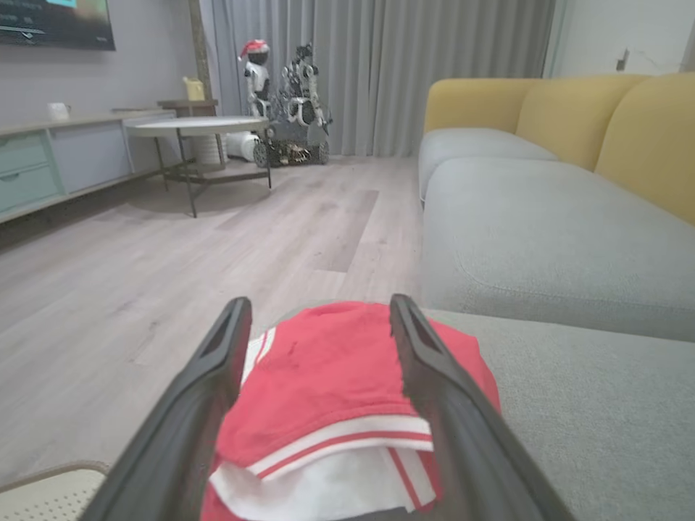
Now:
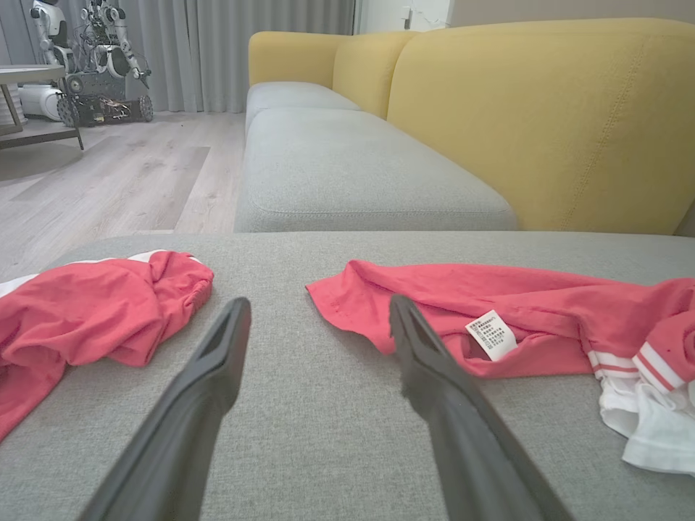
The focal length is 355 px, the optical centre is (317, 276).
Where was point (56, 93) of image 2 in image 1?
[255, 139]
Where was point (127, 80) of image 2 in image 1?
[310, 128]
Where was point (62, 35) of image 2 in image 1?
[265, 91]
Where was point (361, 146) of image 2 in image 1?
[587, 212]
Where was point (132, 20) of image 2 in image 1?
[322, 75]
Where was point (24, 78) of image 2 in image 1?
[238, 128]
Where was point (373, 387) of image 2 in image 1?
out of view
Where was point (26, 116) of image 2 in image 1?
[229, 156]
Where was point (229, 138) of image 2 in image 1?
[397, 182]
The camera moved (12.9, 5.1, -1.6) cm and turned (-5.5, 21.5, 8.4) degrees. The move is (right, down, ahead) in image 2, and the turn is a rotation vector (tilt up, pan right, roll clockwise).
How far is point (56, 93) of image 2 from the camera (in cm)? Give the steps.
Same point in image 1: (255, 139)
Lens distortion: too large to triangulate
Depth: about 257.5 cm
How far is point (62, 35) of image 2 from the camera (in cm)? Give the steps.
Same point in image 1: (265, 91)
Lens distortion: too large to triangulate
Depth: about 269.9 cm
